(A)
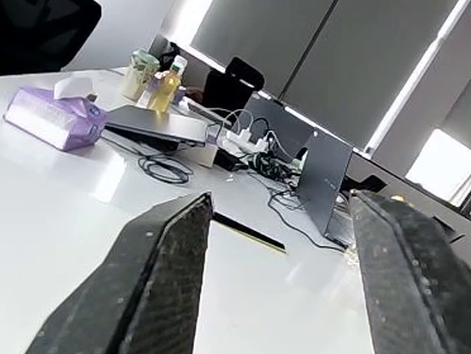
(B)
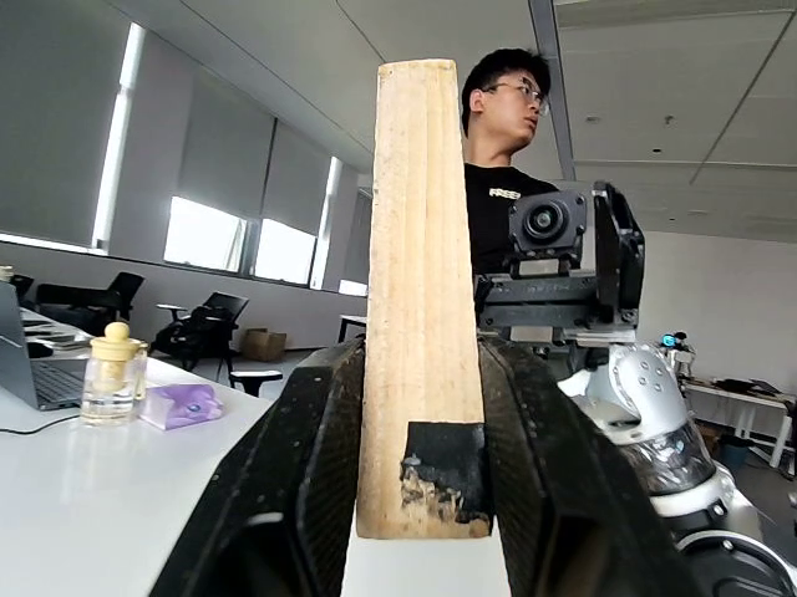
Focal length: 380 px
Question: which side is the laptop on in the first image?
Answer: right

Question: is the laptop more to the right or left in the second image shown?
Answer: left

